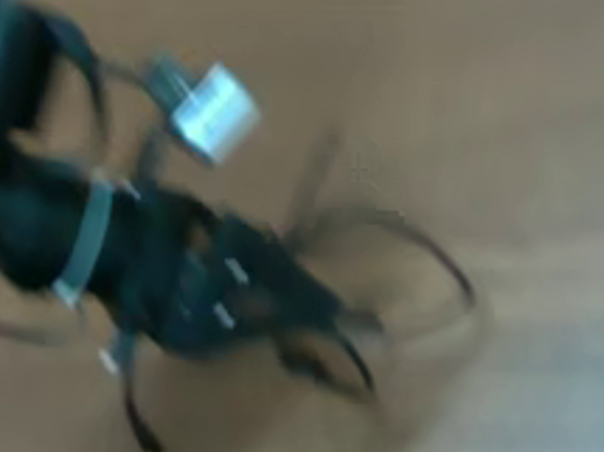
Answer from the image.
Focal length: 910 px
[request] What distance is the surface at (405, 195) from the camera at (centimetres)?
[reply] 66.0
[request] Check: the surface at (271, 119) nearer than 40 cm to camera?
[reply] No
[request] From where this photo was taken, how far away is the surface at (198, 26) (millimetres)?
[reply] 851
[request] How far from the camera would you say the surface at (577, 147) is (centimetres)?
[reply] 61.1
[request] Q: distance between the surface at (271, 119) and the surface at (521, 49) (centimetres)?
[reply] 21.2
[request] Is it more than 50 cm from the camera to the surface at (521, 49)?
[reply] Yes
